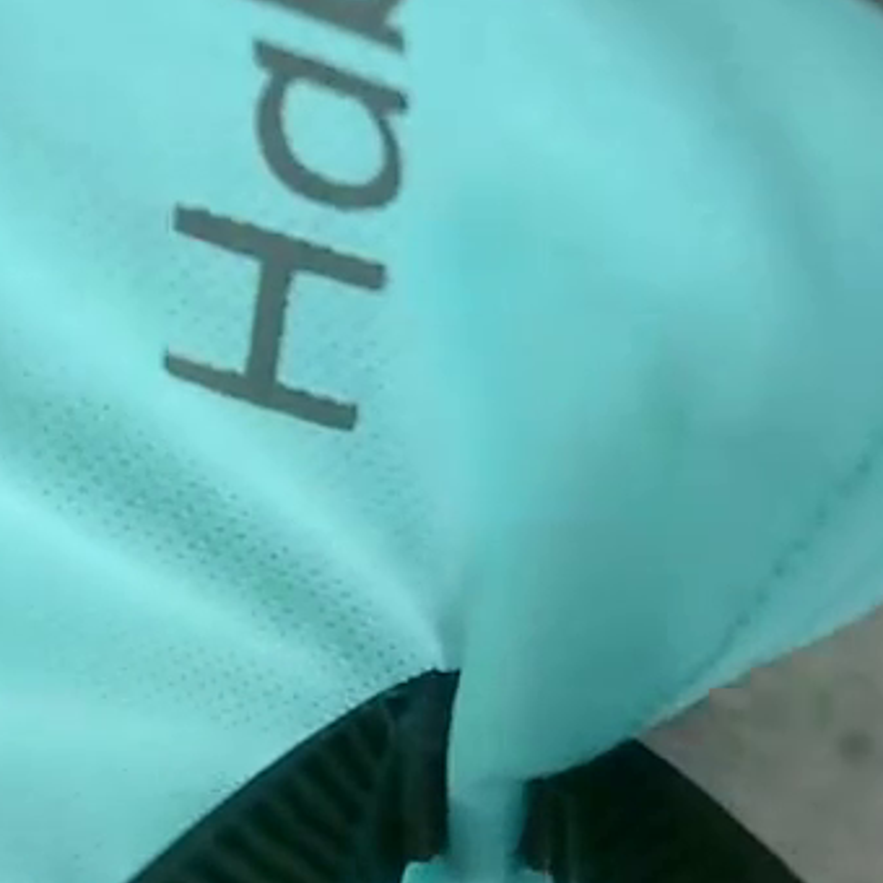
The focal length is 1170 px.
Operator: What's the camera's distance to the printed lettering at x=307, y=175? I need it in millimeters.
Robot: 111 mm
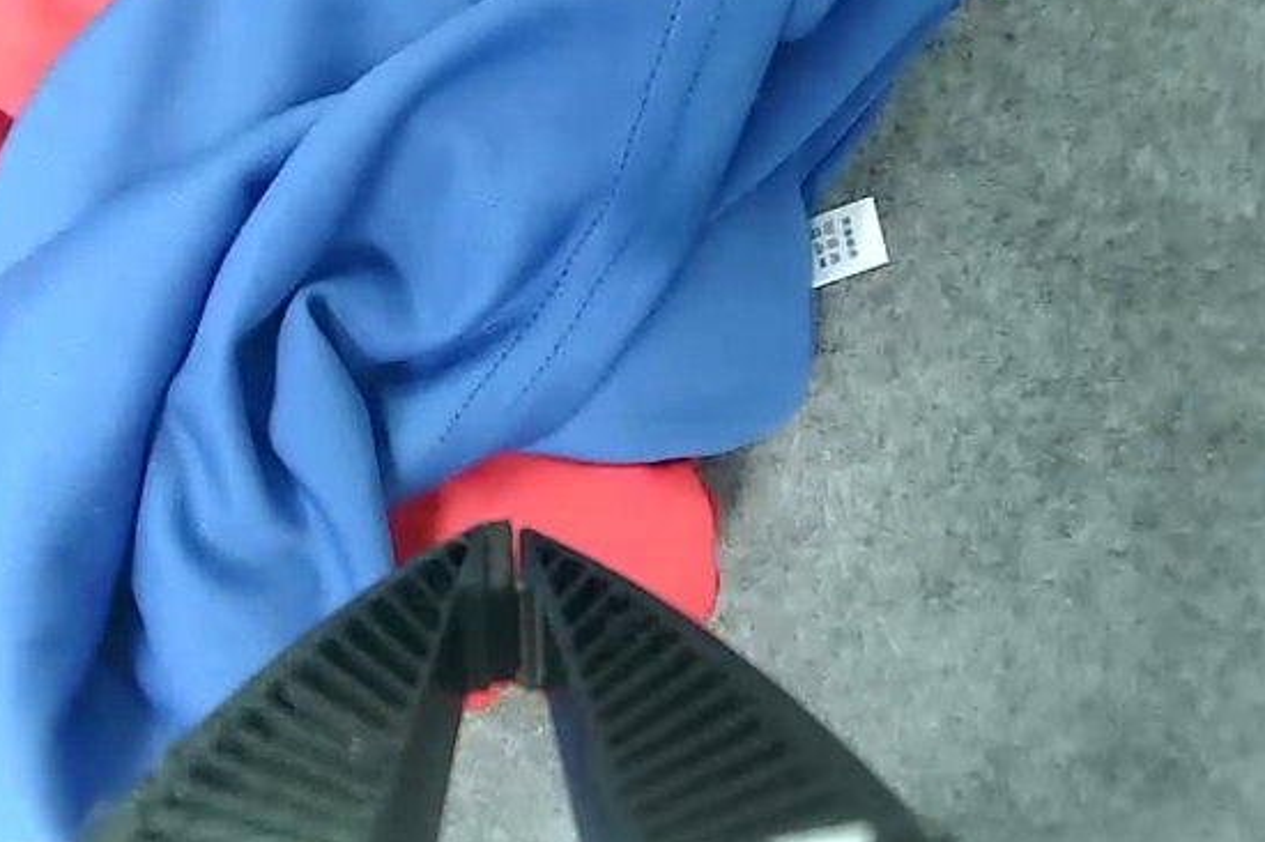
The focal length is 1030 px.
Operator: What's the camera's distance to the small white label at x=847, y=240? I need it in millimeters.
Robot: 205 mm
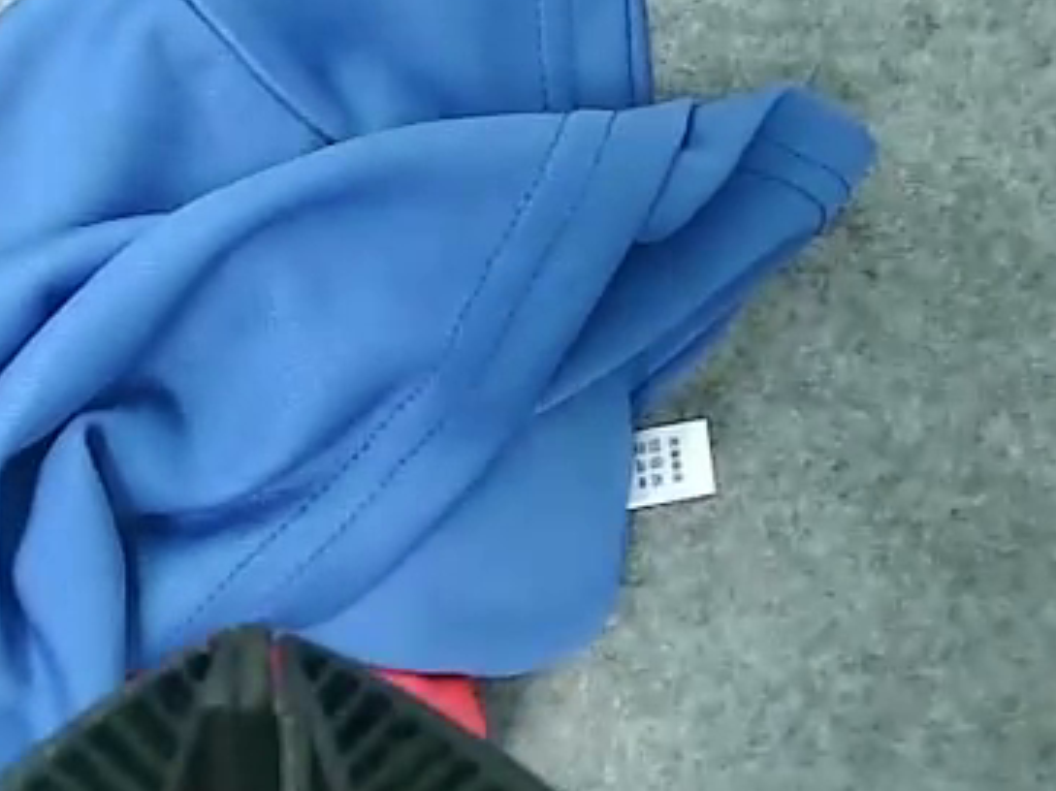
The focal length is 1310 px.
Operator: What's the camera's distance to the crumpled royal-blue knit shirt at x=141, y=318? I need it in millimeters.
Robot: 197 mm
